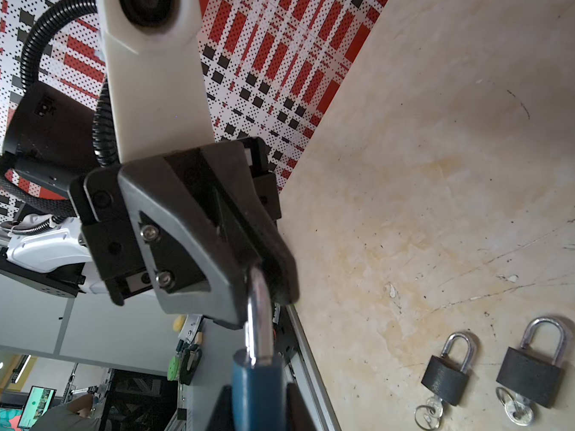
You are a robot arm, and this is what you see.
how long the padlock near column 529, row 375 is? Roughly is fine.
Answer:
around 6cm
